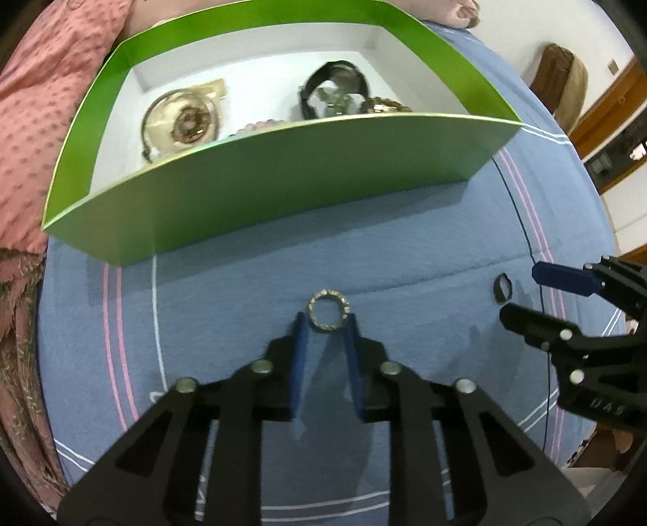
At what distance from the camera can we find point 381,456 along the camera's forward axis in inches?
4.42

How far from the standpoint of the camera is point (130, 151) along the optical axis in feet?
0.48

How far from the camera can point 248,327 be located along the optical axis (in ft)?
0.42

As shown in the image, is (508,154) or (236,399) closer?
(236,399)

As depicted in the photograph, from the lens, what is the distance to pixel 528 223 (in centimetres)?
17.3

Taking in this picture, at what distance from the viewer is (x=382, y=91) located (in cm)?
19.1

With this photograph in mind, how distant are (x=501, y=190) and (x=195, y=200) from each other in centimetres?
23.5

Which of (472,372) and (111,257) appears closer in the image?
(111,257)

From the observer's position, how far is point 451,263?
0.495 ft

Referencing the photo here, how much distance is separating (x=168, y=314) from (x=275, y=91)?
191 millimetres

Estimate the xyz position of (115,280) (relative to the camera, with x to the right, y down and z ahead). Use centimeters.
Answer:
(-13.9, 1.5, 12.3)

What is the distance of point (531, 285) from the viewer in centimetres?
15.5

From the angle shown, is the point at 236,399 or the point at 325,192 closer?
the point at 236,399

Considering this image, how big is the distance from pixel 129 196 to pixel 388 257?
0.455 ft

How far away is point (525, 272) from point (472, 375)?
3.92 inches

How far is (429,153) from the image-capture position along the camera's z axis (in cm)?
12.0

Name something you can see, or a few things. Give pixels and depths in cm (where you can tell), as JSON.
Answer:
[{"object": "black watch", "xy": [335, 87], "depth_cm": 18.5}, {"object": "green box", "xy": [282, 182], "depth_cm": 11.0}, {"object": "cream watch", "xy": [184, 121], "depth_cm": 12.6}, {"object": "silver studded ring", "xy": [328, 310]}, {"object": "blue striped cloth", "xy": [404, 242], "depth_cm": 15.1}]

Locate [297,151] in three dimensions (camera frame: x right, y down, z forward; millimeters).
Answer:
(-10, -42, 91)
